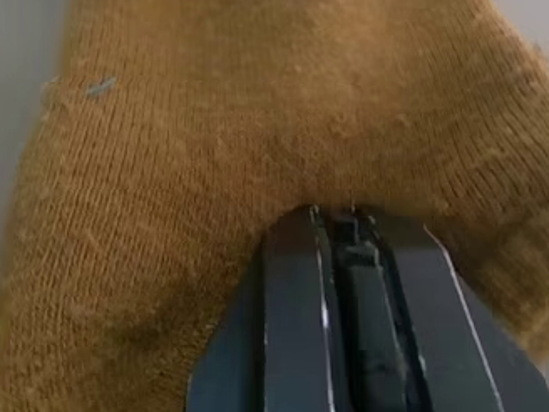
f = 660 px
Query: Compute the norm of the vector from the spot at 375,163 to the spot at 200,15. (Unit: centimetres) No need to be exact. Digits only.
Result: 4
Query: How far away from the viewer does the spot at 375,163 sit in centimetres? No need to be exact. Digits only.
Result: 10
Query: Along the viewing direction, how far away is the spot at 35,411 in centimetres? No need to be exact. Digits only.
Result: 8
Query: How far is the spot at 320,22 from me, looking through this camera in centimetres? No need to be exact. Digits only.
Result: 10
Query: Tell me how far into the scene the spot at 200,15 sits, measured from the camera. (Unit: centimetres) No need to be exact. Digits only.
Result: 10
